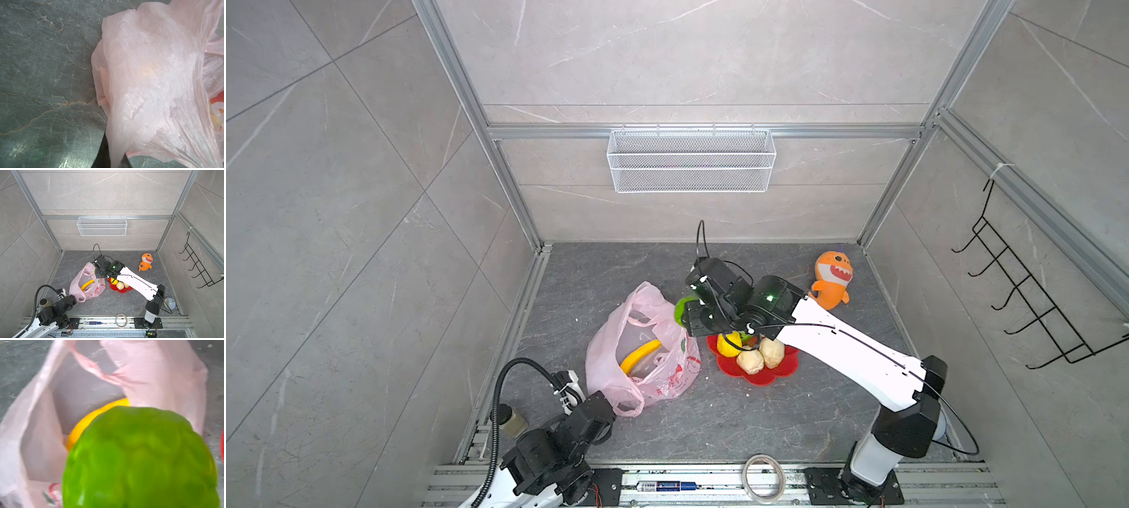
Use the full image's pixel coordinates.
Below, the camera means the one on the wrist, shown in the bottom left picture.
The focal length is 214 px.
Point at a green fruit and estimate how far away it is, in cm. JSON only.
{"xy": [139, 484], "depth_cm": 6.8}
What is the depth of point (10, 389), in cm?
45.1
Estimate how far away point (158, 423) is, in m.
0.08
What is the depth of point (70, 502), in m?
0.07
